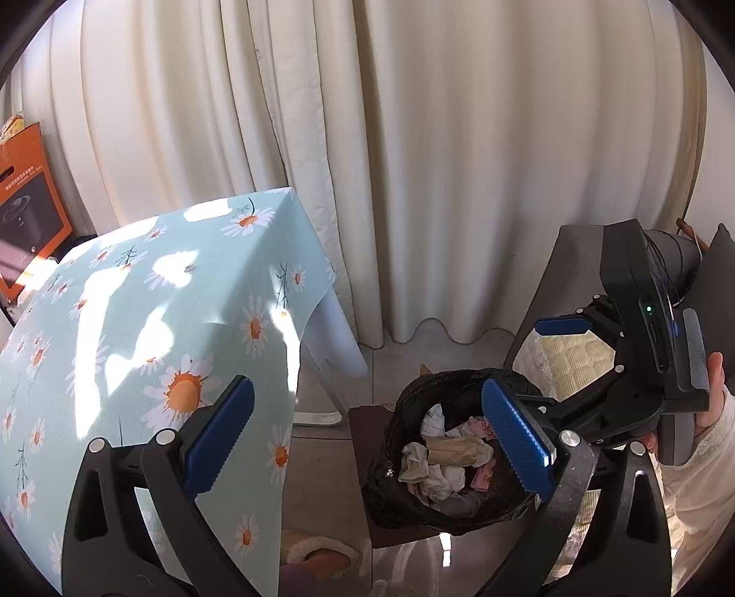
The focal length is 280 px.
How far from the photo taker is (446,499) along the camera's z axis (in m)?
0.375

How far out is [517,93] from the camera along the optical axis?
17.63 inches

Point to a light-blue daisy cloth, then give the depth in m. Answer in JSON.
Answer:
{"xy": [138, 322], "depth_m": 0.180}

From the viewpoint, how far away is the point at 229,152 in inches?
21.16

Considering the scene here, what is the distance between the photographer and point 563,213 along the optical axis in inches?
24.73

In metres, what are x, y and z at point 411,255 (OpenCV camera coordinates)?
(0.132, -0.127, 0.813)

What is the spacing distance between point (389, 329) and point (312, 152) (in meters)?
0.708

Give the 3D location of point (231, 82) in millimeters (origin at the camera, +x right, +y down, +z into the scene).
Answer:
(-293, -469, 428)

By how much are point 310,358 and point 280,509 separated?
0.342 meters

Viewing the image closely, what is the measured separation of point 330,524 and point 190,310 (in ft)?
2.411

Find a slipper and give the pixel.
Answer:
(325, 542)

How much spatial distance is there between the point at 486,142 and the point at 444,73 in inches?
7.68

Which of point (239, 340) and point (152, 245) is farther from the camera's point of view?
point (152, 245)

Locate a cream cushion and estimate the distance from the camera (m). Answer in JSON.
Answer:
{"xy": [574, 363], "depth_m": 0.477}

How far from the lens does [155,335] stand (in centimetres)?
16.9

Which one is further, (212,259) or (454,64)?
(454,64)

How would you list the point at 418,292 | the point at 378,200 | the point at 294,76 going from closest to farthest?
the point at 294,76 < the point at 378,200 < the point at 418,292

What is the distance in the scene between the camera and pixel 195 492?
0.056 meters

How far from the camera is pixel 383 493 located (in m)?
0.293

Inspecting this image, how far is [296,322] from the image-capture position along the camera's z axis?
13.84 inches

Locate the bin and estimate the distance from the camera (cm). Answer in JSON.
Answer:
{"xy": [409, 395], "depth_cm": 39.8}
